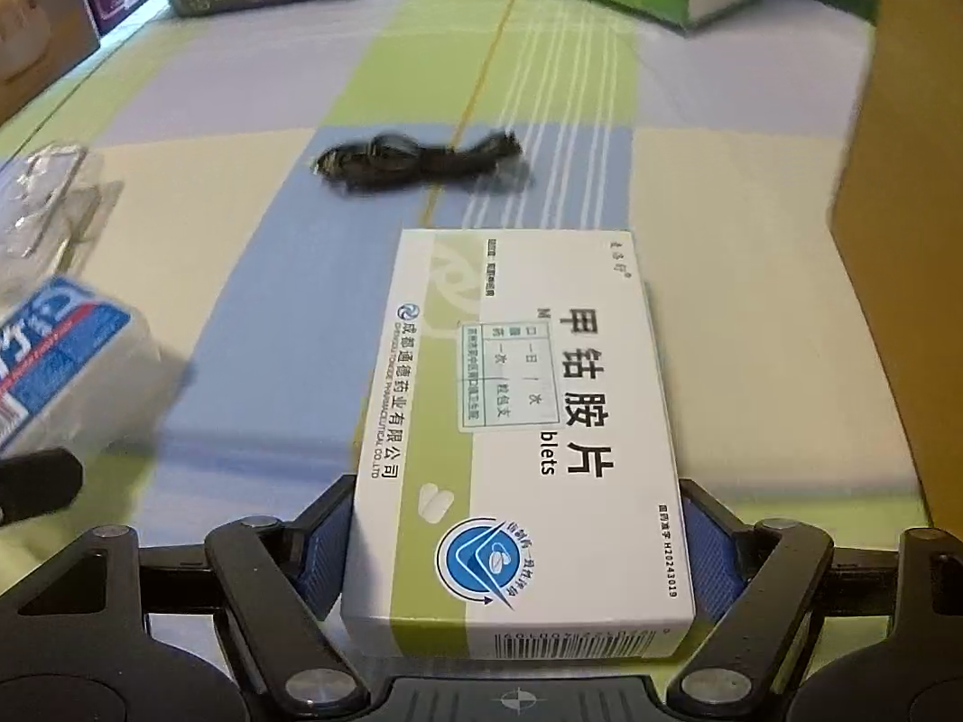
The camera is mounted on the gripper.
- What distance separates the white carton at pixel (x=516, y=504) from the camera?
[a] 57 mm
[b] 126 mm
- [b]
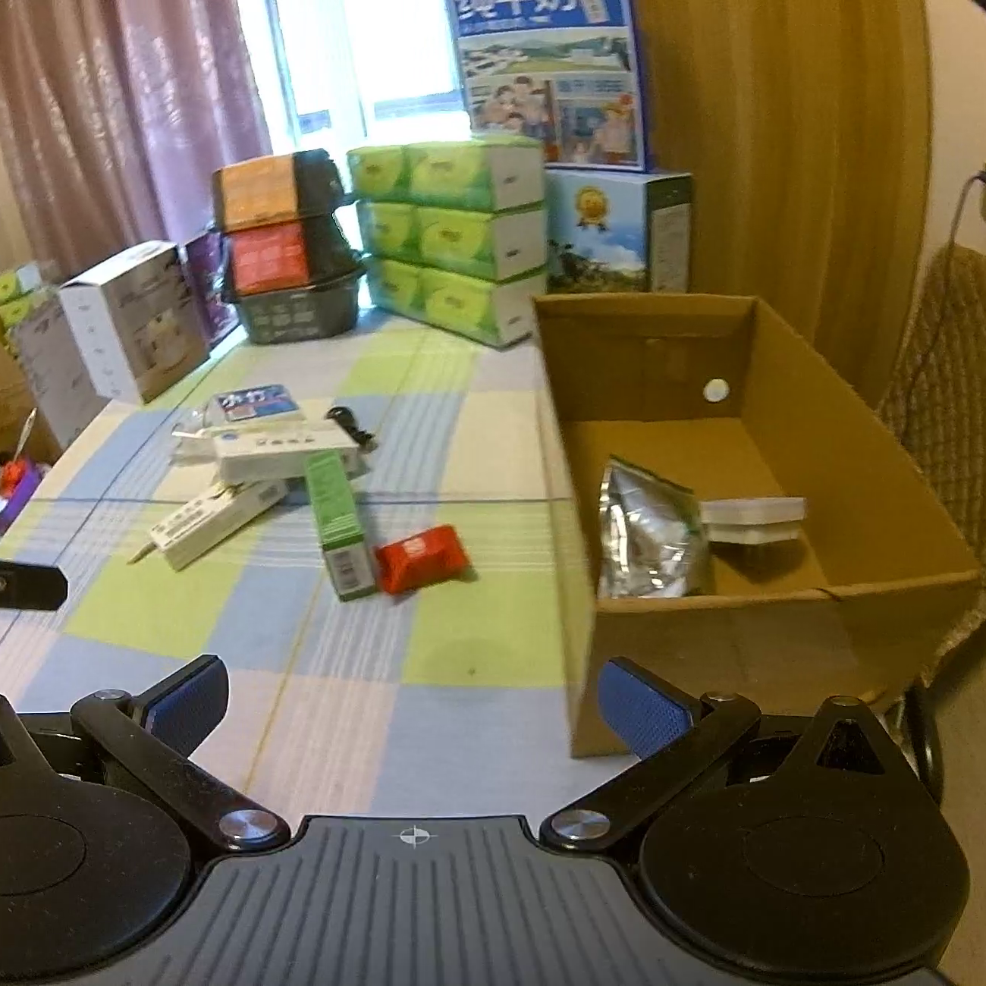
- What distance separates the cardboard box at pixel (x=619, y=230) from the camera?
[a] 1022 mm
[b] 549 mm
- [b]
